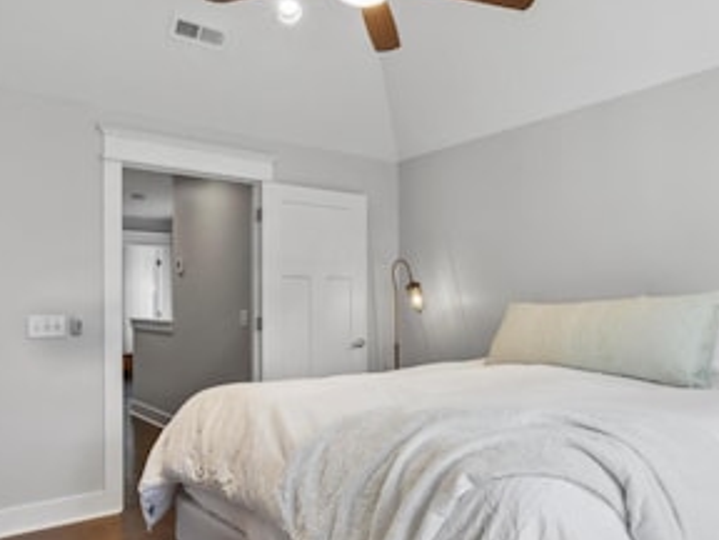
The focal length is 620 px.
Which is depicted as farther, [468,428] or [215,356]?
[215,356]

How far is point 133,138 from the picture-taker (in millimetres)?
4101

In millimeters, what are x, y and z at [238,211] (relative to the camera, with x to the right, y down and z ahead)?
(-845, -438, 5242)

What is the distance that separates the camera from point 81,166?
13.1 feet

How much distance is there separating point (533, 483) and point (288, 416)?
94cm

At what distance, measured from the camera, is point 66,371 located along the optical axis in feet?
12.9

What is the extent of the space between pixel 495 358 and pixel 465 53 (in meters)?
2.00

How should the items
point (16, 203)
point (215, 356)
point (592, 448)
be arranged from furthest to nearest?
point (215, 356) → point (16, 203) → point (592, 448)

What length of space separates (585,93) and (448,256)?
63.1 inches

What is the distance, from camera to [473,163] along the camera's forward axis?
14.5 ft

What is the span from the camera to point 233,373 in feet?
17.2

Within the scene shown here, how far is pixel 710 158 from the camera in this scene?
2.84 metres

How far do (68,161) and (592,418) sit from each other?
3.45m

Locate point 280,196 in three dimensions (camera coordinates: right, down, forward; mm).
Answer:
(-465, -497, 4608)

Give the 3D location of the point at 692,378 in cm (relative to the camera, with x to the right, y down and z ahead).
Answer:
(128, 42, 214)

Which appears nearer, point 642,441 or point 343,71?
point 642,441

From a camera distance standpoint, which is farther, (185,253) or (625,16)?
(185,253)

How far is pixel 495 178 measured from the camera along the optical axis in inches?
166

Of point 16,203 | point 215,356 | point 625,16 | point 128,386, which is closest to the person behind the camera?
point 625,16

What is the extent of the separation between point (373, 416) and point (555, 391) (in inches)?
30.1

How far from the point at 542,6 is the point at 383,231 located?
2263mm

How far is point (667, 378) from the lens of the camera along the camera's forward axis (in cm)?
220

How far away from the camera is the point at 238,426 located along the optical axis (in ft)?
6.78
